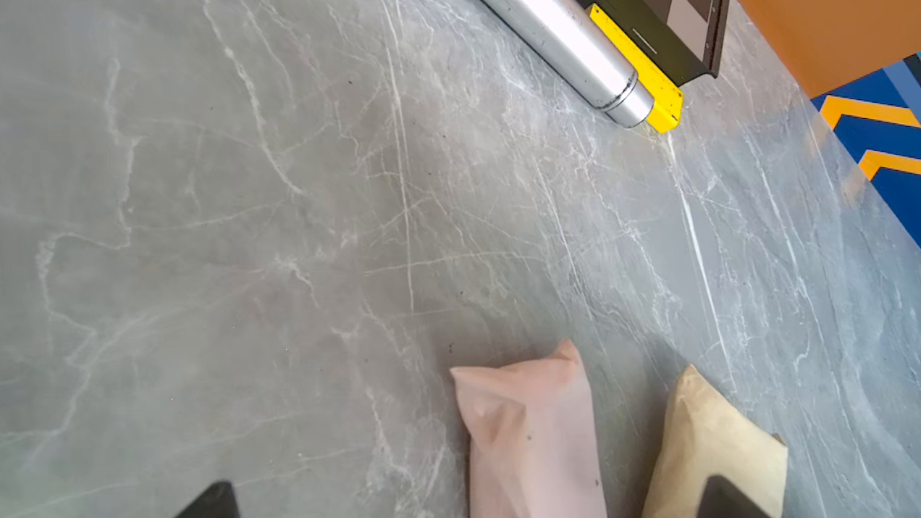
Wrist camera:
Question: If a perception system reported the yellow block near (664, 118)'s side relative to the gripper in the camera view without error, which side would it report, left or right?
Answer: right

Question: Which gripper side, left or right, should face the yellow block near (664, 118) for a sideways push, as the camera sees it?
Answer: right

